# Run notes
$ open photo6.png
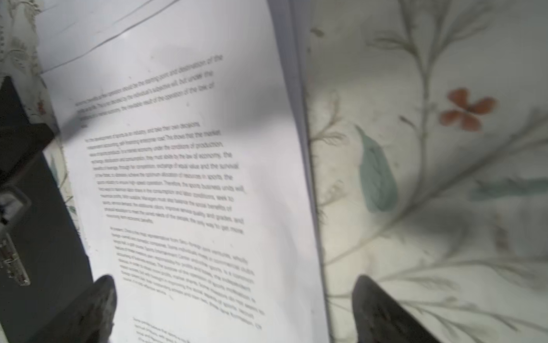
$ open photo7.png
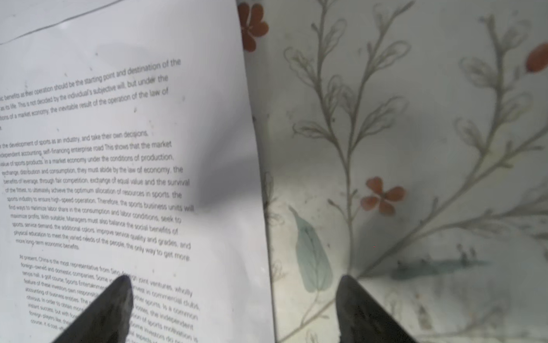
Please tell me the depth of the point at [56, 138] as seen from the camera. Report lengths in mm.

~133 mm.

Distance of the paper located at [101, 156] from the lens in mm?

~128 mm.

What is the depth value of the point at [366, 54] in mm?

~94 mm.

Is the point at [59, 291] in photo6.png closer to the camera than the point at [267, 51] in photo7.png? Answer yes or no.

No.

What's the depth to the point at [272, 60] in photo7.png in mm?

~100 mm.

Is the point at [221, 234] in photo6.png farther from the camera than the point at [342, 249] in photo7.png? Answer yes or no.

Yes.

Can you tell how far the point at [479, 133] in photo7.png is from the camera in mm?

~93 mm.

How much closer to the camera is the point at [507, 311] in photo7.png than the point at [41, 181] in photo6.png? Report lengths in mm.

140 mm.

